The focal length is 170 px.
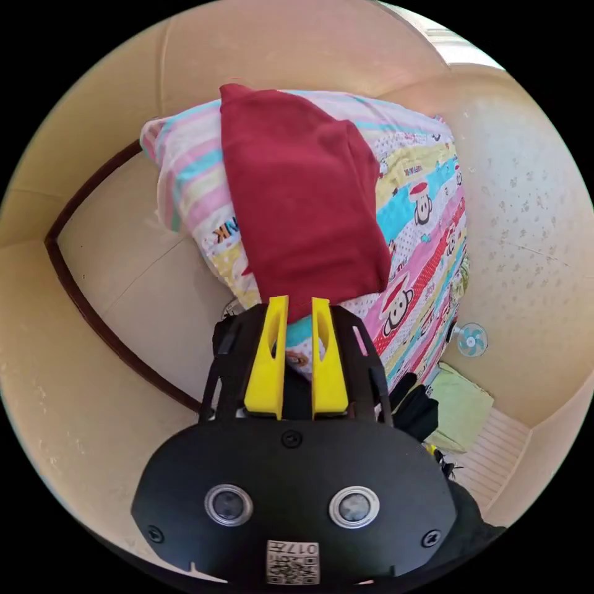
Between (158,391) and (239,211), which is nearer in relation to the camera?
(239,211)

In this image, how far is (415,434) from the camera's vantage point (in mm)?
634

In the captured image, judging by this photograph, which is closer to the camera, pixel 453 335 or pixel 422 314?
pixel 422 314

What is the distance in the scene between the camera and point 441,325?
1.096m

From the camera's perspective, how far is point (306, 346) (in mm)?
344

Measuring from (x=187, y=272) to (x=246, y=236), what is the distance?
2.078 feet

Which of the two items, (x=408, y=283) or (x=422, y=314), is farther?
(x=422, y=314)

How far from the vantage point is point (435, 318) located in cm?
91.2

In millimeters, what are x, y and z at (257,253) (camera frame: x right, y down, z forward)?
(-57, -69, 232)

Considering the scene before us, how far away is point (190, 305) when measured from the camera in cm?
73.3

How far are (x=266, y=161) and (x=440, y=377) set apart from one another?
2993mm

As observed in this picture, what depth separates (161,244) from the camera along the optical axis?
1.937 feet

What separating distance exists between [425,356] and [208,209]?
1428 mm

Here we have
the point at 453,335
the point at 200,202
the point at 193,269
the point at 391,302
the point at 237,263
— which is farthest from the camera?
the point at 453,335

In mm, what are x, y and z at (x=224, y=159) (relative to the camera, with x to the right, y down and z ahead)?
(-96, -185, 167)

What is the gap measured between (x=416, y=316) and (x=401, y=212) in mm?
463

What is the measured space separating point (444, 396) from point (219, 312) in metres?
2.890

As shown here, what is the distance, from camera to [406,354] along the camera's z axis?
745 millimetres

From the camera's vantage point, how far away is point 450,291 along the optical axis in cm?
102.5

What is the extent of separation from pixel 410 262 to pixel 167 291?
0.980m

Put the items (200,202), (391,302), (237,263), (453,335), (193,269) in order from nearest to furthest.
(200,202), (237,263), (391,302), (193,269), (453,335)

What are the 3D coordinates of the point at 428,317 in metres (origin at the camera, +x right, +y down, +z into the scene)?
(0.694, 0.075, 0.787)

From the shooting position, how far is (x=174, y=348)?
0.739 meters
